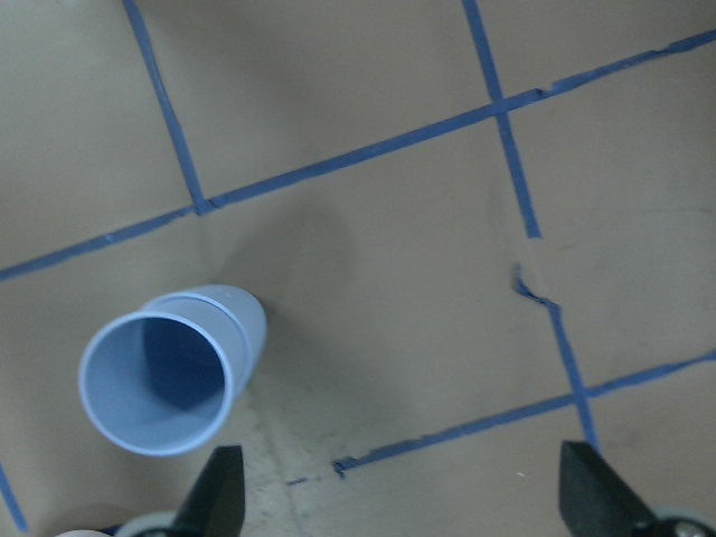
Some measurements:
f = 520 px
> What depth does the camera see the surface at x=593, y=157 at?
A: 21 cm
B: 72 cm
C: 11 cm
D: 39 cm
D
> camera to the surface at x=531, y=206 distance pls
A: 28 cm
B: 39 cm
B
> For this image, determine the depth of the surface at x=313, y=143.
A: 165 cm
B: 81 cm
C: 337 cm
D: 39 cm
D
